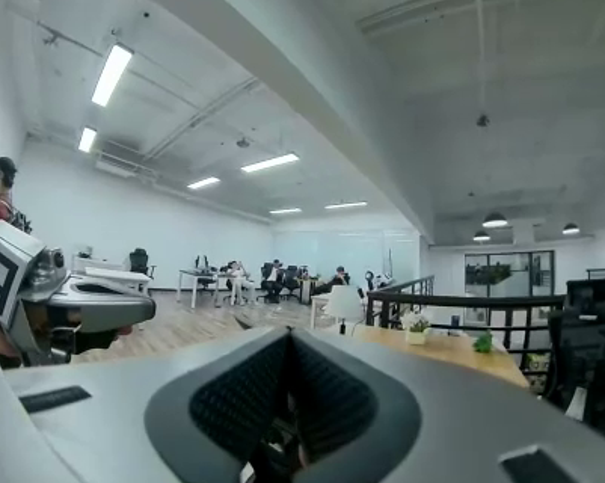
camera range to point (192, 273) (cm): 471.7
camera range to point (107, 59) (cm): 119.7
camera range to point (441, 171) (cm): 378.5
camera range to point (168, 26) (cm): 137.4
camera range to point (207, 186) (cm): 577.5
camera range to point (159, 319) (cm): 324.1
